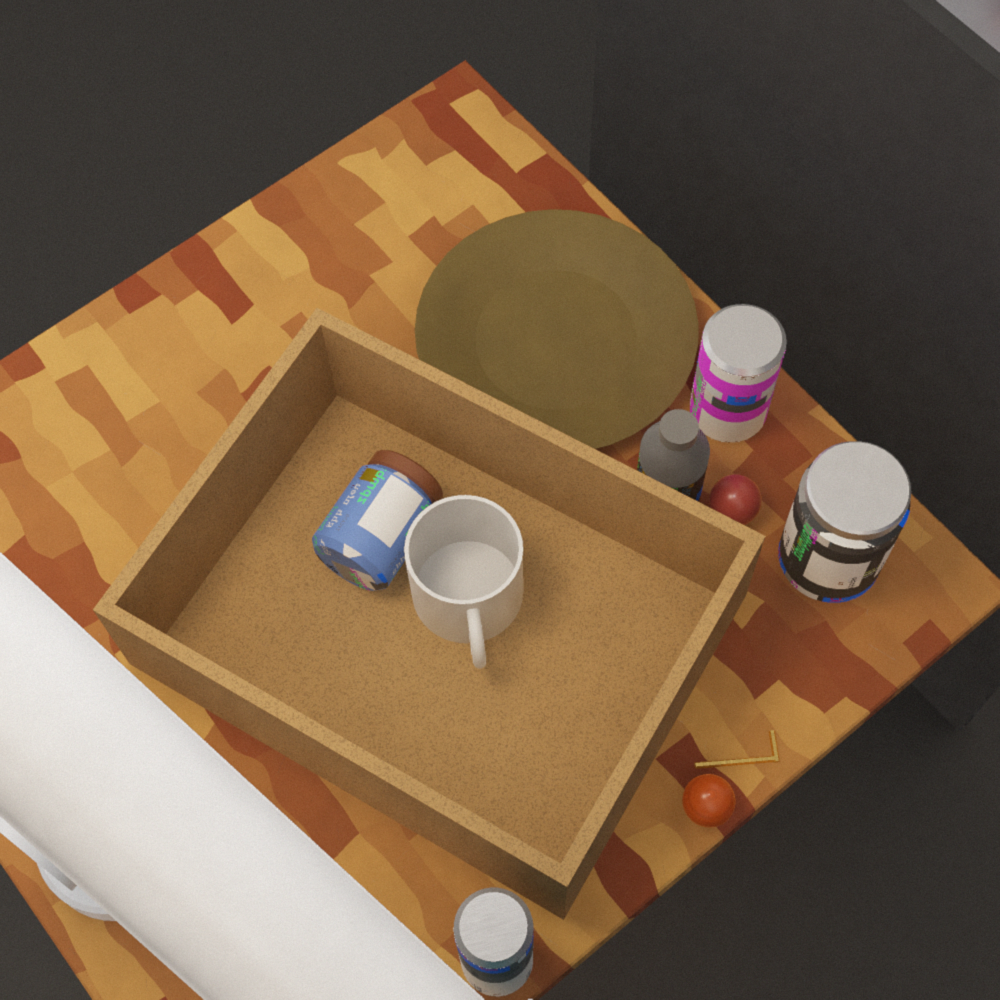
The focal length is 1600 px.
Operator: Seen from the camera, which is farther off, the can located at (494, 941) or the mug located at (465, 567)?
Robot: The mug.
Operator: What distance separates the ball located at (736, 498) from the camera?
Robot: 1.29 m.
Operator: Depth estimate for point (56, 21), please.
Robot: 2.52 m.
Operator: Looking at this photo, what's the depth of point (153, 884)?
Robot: 0.57 m.
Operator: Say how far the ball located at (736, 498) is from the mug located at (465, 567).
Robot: 0.23 m.
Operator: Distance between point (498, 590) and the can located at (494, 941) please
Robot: 0.27 m.
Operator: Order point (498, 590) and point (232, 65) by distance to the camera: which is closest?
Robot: Point (498, 590).
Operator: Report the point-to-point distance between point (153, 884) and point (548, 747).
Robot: 0.70 m.
